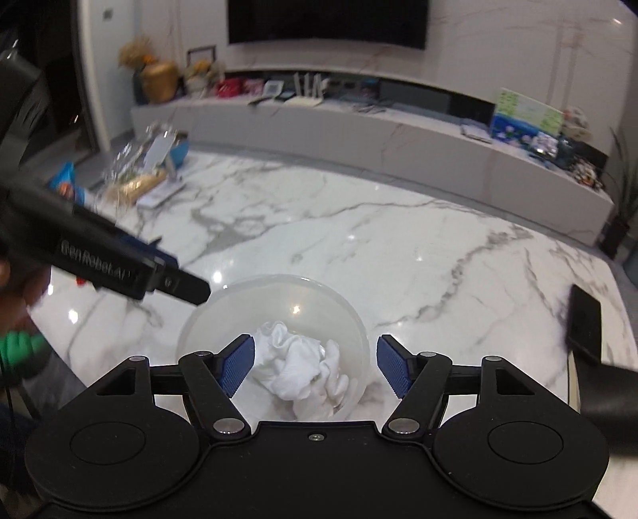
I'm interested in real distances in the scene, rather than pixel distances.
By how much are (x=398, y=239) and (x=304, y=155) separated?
141.0cm

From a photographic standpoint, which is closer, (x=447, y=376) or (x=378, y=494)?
(x=378, y=494)

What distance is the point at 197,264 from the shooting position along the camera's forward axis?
1.304 feet

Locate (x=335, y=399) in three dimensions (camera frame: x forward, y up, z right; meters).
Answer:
(0.238, -0.107, 0.014)

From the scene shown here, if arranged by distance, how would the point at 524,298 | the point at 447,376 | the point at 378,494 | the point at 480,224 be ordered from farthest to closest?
the point at 480,224 > the point at 524,298 > the point at 447,376 > the point at 378,494

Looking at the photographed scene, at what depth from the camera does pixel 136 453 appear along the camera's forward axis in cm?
4.2

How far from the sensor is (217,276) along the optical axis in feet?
1.247

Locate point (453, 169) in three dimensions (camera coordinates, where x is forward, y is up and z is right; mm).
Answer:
(1372, 538, 692)

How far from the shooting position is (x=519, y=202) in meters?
1.305

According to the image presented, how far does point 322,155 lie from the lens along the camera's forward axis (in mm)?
1634

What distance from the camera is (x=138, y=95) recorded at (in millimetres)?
1820

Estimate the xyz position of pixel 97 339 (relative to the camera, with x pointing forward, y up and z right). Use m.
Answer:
(0.292, -0.083, -0.278)

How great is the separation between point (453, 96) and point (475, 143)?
37.5 cm

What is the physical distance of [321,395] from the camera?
0.232m

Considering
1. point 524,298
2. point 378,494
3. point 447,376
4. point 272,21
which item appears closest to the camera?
point 378,494

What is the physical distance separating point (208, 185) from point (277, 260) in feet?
0.969

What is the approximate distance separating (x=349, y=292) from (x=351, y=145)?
1382mm

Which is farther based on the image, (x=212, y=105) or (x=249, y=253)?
(x=212, y=105)

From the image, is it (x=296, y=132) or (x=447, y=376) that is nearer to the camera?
(x=447, y=376)

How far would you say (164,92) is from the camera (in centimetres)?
174.2

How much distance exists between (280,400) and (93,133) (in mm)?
2861

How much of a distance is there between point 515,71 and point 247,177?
1524mm

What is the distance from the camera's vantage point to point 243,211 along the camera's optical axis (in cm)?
49.7
